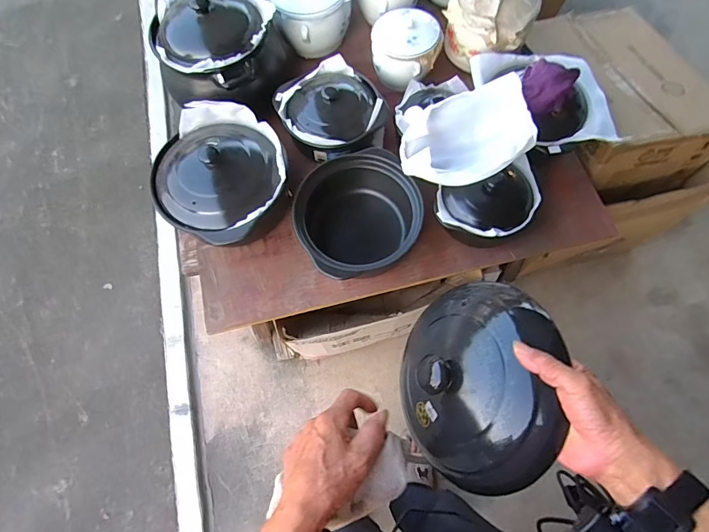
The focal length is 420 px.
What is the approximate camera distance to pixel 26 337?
1.383m

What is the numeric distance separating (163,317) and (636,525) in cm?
135.6

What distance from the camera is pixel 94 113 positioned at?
1675mm

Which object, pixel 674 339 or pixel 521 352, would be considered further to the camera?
pixel 674 339

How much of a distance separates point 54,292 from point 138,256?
297 mm

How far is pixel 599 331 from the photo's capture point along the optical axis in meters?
1.320

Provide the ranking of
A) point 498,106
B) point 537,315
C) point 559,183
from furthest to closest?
point 559,183, point 498,106, point 537,315

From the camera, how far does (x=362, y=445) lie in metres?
0.418

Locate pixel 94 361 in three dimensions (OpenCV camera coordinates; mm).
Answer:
(-841, 309, 1362)

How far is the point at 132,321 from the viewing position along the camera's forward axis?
140.1 centimetres

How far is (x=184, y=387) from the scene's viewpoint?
1315 millimetres

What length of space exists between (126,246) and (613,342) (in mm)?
1634

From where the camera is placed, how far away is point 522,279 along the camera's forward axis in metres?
1.383

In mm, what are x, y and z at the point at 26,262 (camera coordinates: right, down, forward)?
(-1153, -12, 1467)

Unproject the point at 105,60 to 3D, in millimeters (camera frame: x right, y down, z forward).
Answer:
(-1044, -865, 1731)

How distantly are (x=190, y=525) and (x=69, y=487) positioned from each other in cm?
38.3

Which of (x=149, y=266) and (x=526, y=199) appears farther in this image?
(x=149, y=266)

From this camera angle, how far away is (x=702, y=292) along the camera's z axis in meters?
1.405

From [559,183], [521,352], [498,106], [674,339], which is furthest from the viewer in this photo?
[674,339]

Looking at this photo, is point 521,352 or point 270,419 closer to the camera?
point 521,352

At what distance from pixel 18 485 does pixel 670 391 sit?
1946mm

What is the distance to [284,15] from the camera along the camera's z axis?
0.974 m

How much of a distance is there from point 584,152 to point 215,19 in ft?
2.945
